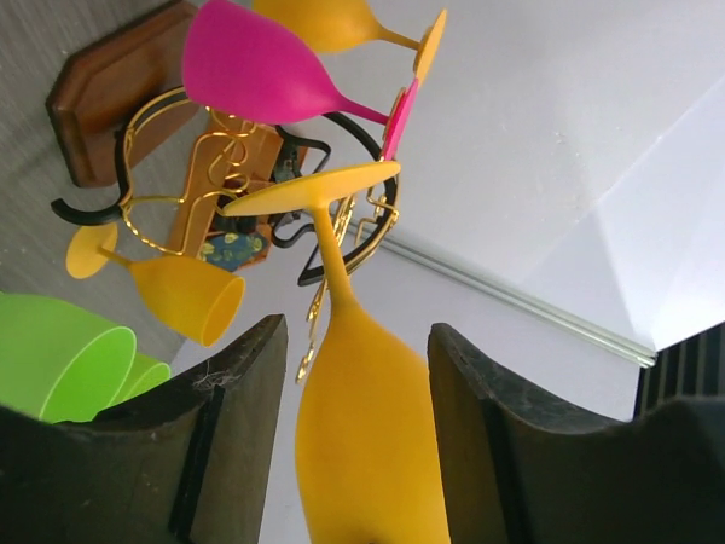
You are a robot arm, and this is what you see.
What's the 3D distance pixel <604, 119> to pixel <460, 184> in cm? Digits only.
27.5
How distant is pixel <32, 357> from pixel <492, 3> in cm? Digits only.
62.0
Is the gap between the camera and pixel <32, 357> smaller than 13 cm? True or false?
False.
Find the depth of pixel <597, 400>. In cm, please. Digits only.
102.2
